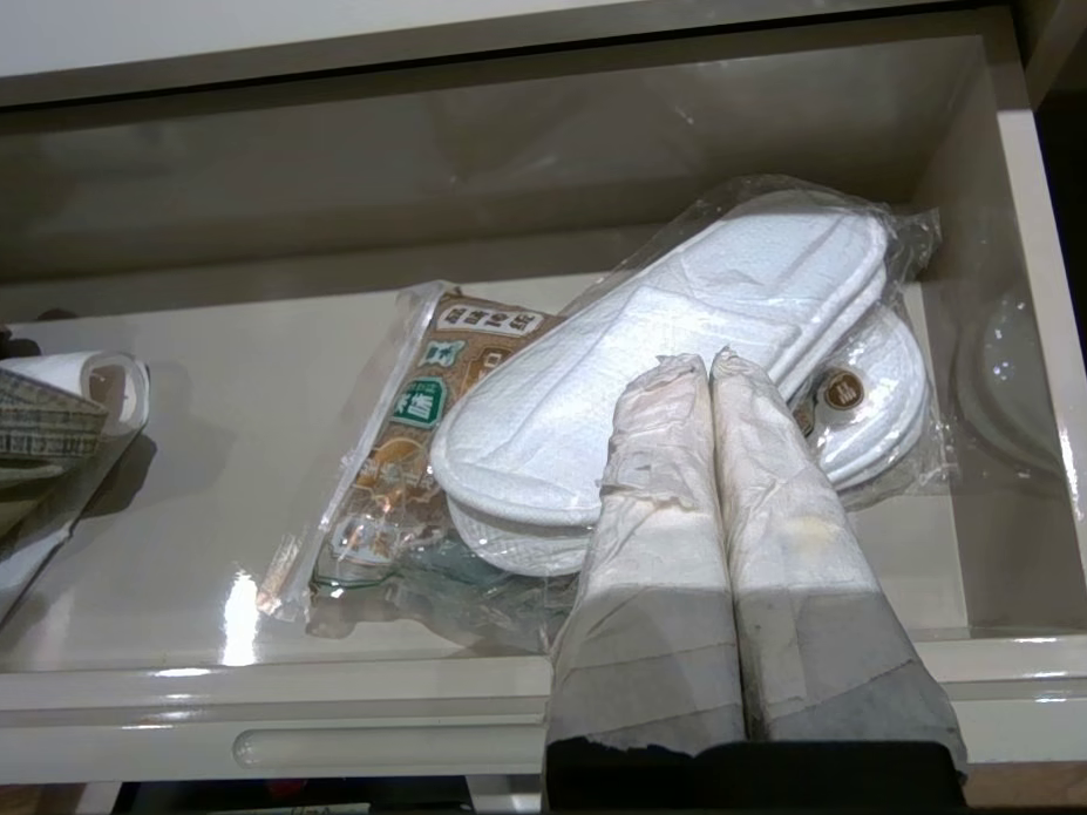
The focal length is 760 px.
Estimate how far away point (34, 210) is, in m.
0.45
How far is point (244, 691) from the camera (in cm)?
30.1
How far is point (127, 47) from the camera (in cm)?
34.2
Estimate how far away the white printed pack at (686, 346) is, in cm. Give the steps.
Real span ~ 25.6 cm
Endpoints: (459, 532), (862, 204)
Span in pixels = sqrt((862 - 459)**2 + (532 - 204)**2) = 520 px
Distance from the camera = focal length * real span / span in pixels = 760 * 25.6 / 520 = 37.4 cm
